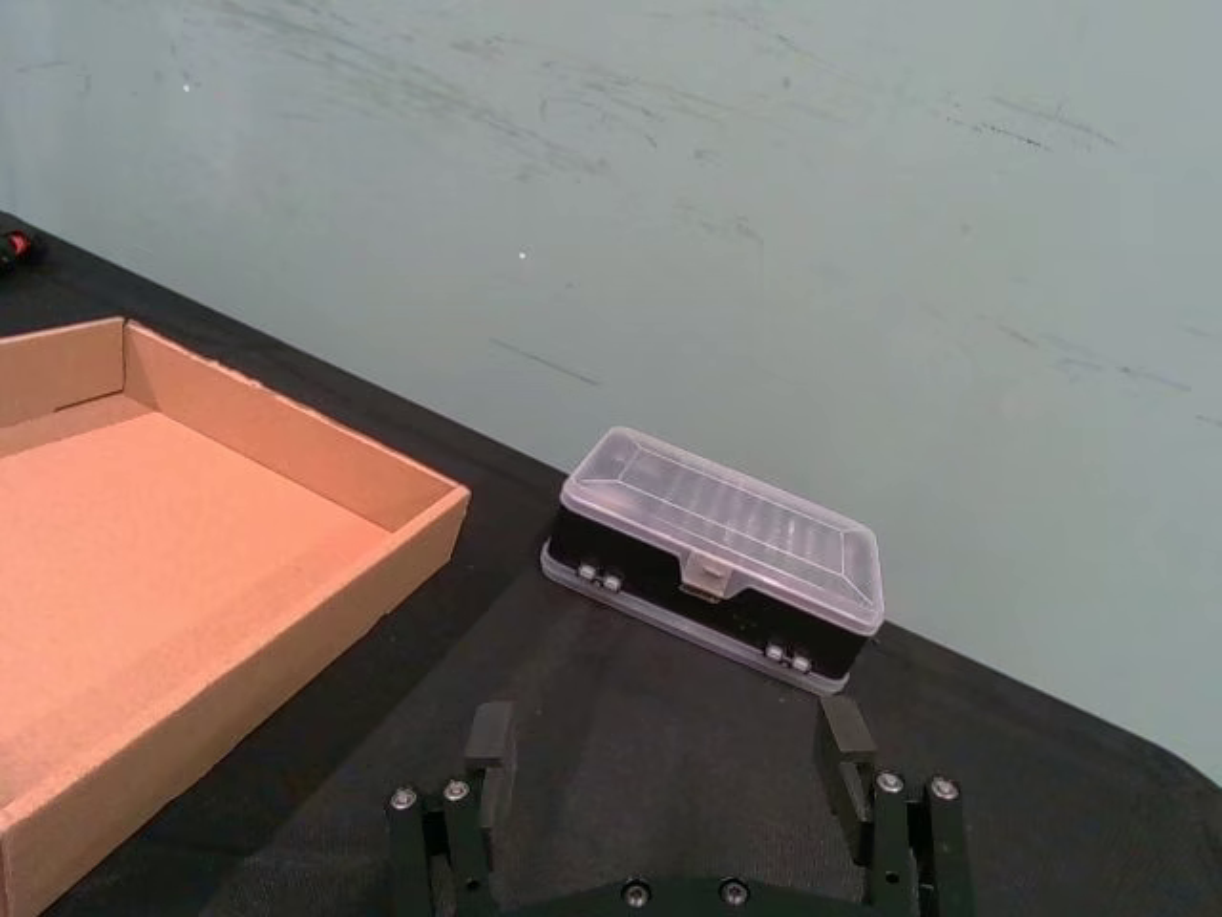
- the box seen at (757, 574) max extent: 15.4 cm
